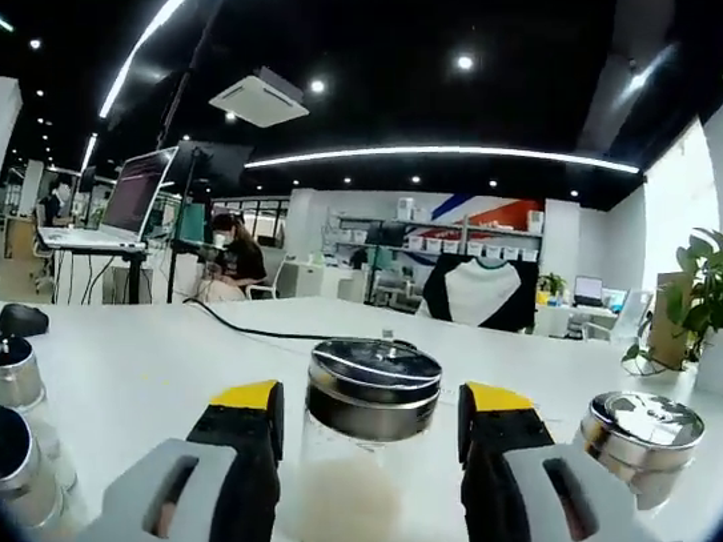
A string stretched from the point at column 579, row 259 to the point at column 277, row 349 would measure four hundred ninety-eight centimetres.
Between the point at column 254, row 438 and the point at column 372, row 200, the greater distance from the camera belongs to the point at column 372, row 200.
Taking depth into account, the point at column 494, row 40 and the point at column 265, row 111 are two hundred fifty-nine centimetres apart.
